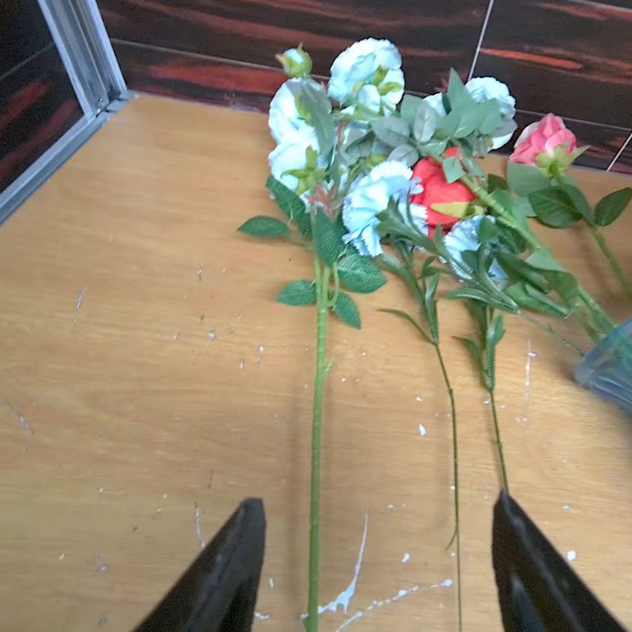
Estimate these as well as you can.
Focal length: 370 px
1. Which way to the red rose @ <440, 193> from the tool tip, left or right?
right
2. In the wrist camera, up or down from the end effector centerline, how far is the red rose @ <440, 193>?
0.024 m up
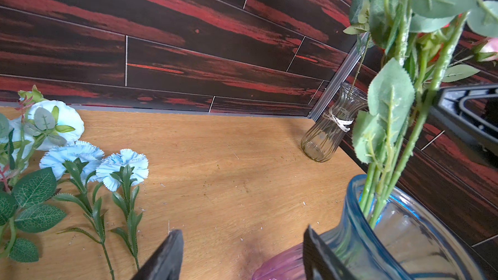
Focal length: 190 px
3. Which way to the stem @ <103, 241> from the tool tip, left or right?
left
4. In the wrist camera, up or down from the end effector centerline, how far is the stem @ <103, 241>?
0.134 m down
